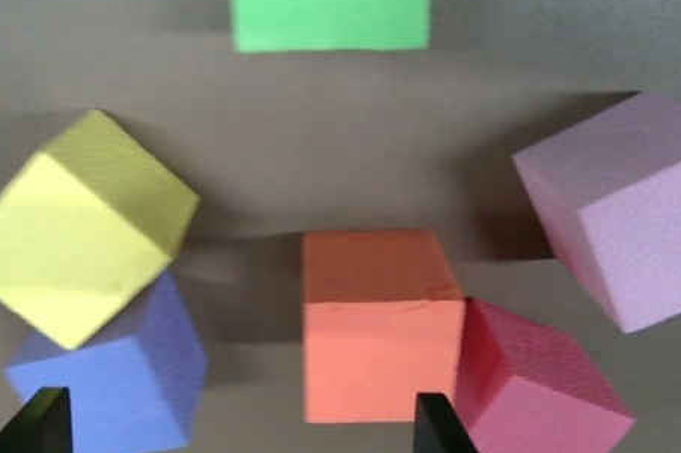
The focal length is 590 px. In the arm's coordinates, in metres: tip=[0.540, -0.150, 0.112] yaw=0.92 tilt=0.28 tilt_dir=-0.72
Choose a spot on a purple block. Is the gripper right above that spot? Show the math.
Purple block: at (110, 383)
Spot straight below the gripper: (262, 239)
Offset right in the image ≈ -0.060 m
Offset up in the image ≈ -0.037 m
Image right, in the arm's axes = (cos(yaw), sin(yaw)) = (cos(0.92), sin(0.92)) = (0.606, 0.796)
Image up, in the arm's axes = (-sin(yaw), cos(yaw)) = (-0.796, 0.606)
Move = offset right * image right + offset up * image up = -0.060 * (0.606, 0.796) + (-0.037) * (-0.796, 0.606) = (-0.007, -0.070) m
Target = tip + move = (0.540, -0.150) + (-0.007, -0.070) = (0.533, -0.220) m
Length of the move = sqrt((-0.007)^2 + (-0.070)^2) = 0.070 m
Lined up (within 0.02 m)? 0.070 >= 0.02, so no
